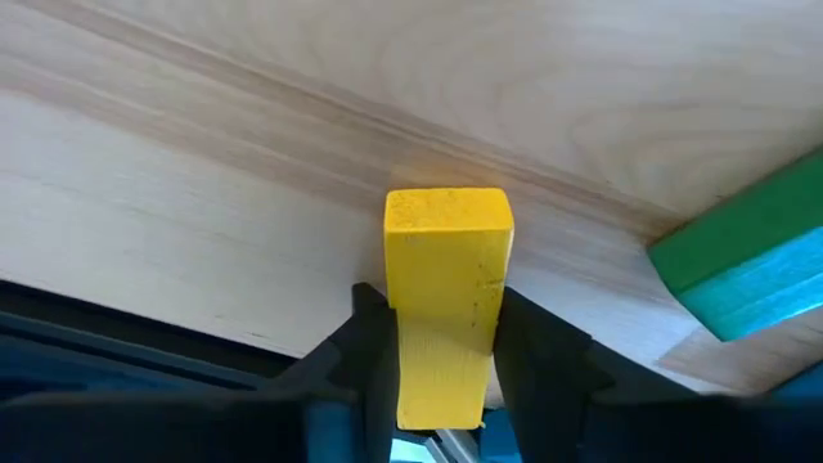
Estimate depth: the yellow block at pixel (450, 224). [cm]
7.8
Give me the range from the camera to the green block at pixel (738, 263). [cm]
8.2
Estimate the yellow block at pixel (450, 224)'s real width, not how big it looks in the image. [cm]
2.2
